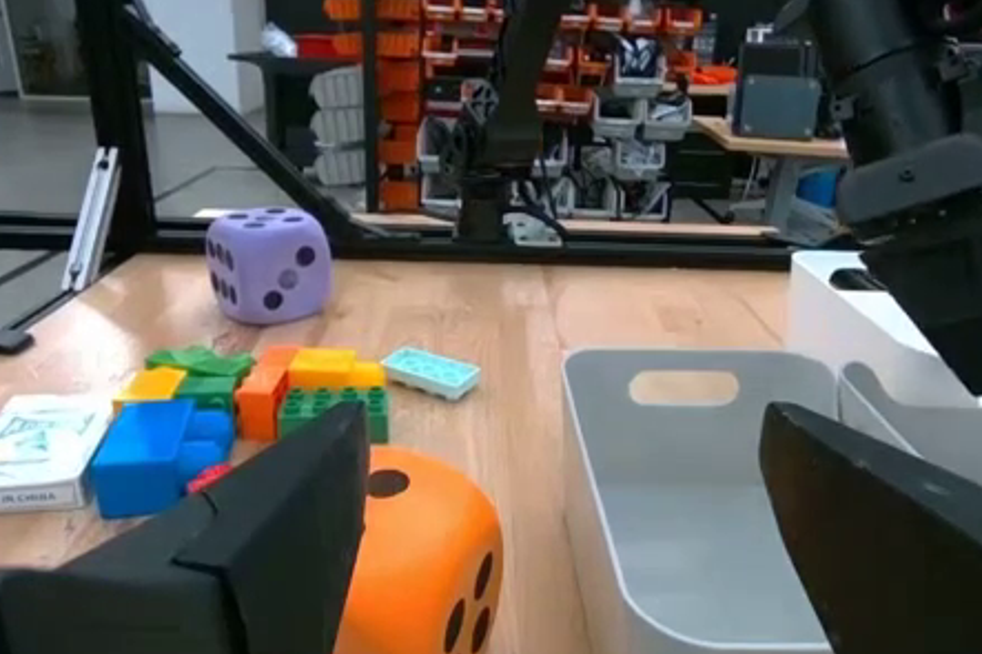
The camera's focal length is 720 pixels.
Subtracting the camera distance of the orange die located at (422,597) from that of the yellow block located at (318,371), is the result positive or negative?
positive
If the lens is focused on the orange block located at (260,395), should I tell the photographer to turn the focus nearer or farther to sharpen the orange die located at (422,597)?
nearer
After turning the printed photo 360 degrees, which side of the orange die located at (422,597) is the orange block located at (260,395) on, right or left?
left
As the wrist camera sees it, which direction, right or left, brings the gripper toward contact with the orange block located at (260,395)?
left
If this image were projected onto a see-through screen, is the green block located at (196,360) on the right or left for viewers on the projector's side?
left
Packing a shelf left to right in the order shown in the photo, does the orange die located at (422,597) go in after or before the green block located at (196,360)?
after
